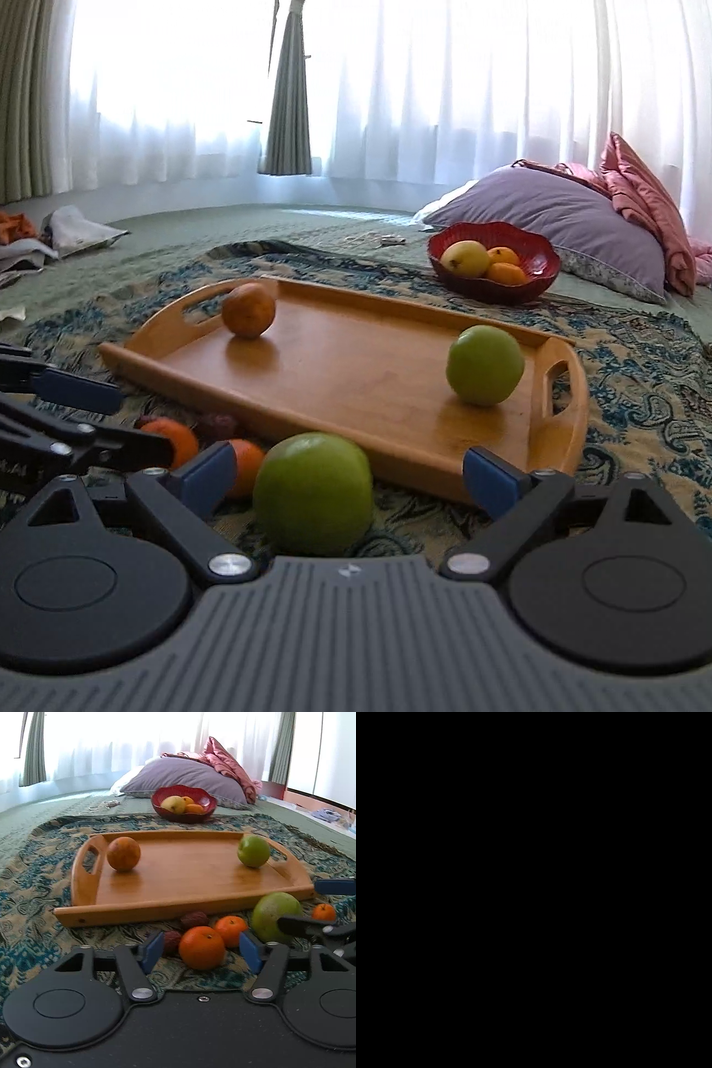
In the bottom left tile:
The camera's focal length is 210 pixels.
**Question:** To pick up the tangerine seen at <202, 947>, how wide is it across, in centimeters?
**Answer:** 4.2 centimeters.

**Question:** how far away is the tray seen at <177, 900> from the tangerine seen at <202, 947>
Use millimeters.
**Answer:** 68 millimeters.

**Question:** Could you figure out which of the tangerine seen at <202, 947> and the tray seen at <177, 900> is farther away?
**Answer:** The tray.

